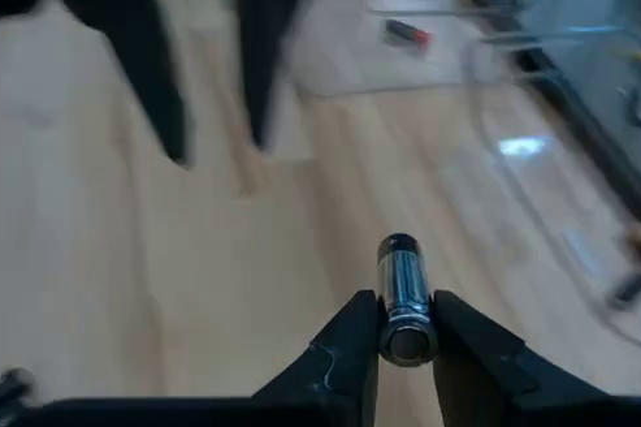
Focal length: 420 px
You point straight at the Duracell battery seen at <9, 389> after moving 0.192 meters left and 0.095 meters down.
Only counting the approach direction, the Duracell battery seen at <9, 389> is forward of the fingertip plane by 0.079 meters.
